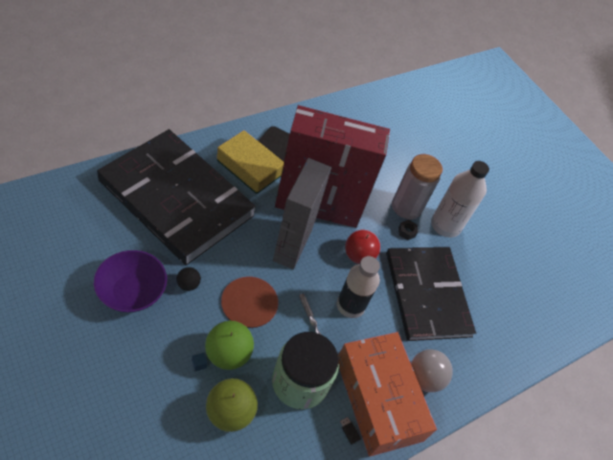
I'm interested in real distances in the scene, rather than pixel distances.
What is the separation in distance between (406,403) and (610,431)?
1.275 meters

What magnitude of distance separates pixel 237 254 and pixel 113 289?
214 mm

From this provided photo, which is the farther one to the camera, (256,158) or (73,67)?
(73,67)

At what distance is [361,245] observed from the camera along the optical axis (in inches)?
42.33

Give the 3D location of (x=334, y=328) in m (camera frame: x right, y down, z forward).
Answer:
(0.047, 0.163, 1.037)

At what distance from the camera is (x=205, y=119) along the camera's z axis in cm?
231.9

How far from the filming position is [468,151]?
4.356ft

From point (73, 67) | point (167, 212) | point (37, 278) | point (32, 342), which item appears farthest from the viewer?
point (73, 67)

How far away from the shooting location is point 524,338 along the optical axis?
108.6 cm

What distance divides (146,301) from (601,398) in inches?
61.15

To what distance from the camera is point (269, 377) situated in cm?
97.0

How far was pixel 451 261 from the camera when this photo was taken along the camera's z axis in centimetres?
113.5

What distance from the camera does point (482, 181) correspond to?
1.079 meters

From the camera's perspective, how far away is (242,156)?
1.164 metres

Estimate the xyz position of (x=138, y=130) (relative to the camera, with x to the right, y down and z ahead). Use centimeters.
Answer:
(-60.3, -35.5, 223.3)

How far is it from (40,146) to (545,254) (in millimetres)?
1681

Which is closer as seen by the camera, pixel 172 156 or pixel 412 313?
pixel 412 313
